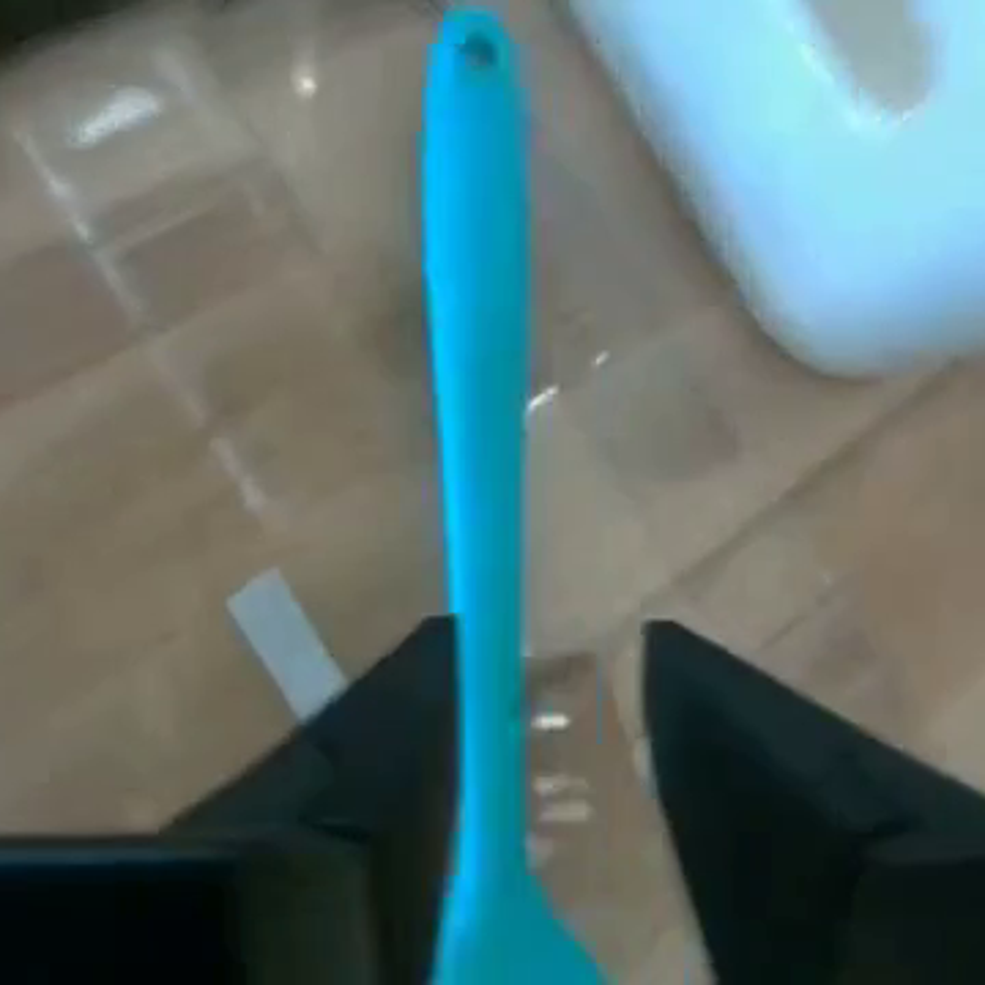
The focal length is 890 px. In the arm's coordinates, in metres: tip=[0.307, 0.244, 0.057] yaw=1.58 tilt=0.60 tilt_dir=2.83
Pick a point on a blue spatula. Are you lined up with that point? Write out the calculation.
Blue spatula: at (471, 411)
Spot straight below the gripper: (491, 665)
Gap right in the picture: about -0.004 m
Gap up in the picture: about 0.041 m
Picture right, in the arm's axes = (cos(yaw), sin(yaw)) = (cos(1.58), sin(1.58)) = (-0.009, 1.000)
Picture up, in the arm's axes = (-sin(yaw), cos(yaw)) = (-1.000, -0.009)
Move = gap right * picture right + gap up * picture up = -0.004 * (-0.009, 1.000) + 0.041 * (-1.000, -0.009) = (-0.041, -0.004) m
Goal = tip + move = (0.307, 0.244) + (-0.041, -0.004) = (0.266, 0.240) m
Length of the move = sqrt((-0.041)^2 + (-0.004)^2) = 0.041 m
Lined up (within 0.02 m)? 0.041 >= 0.02, so no
